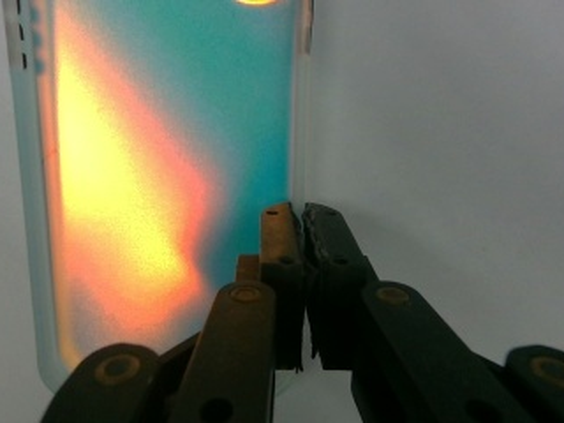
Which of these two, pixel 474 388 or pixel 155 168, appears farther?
pixel 155 168

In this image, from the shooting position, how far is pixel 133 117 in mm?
102

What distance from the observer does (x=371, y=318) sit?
63 millimetres

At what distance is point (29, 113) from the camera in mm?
101

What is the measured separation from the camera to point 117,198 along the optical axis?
0.348 ft

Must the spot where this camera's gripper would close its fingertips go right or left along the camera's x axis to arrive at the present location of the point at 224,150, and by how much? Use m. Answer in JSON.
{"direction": "left", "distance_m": 0.020}

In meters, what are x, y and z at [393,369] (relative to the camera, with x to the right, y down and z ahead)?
(0.016, 0.022, 0.054)

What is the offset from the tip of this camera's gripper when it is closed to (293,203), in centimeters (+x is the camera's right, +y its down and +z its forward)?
(-0.1, -0.9, -0.5)

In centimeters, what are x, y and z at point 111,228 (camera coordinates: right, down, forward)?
(-4.9, 0.5, 10.8)

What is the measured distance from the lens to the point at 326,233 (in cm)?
8.1

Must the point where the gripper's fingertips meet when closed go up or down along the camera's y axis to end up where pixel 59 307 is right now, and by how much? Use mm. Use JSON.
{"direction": "down", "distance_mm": 23}

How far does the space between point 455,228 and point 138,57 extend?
101 mm

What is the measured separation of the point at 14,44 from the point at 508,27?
5.17 inches

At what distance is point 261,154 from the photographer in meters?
0.11

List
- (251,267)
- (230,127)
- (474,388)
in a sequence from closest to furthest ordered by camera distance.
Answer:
(474,388)
(251,267)
(230,127)

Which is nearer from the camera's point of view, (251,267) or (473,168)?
(251,267)

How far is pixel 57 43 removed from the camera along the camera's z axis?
0.10 m

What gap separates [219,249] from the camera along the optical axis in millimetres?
111

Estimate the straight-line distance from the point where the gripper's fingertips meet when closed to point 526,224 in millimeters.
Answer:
68

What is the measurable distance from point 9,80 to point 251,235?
7.8 centimetres

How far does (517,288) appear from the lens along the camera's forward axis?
12.0cm

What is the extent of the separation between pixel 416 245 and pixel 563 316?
0.176 ft

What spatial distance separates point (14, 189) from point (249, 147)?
0.221 feet

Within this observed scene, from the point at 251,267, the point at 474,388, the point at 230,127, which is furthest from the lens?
the point at 230,127

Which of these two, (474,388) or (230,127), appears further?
(230,127)

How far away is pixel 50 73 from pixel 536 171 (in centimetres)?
13.8

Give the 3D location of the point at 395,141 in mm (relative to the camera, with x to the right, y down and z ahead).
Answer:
(32, -20, 109)
